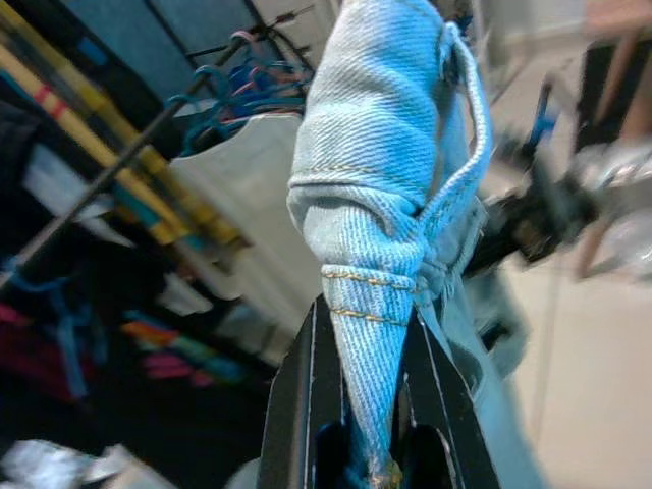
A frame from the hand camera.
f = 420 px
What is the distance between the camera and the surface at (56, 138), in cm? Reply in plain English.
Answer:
In this image, the depth of the surface at (56, 138) is roughly 59.4 cm.
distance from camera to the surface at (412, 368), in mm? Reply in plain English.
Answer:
The distance from the camera to the surface at (412, 368) is 72 mm.
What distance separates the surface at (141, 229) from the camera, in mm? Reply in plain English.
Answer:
The camera sees the surface at (141, 229) at a depth of 772 mm.
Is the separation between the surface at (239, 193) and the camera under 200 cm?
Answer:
yes
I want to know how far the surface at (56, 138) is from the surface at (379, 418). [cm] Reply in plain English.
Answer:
The distance from the surface at (56, 138) to the surface at (379, 418) is 68.7 cm.
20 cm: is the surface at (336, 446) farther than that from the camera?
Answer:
no
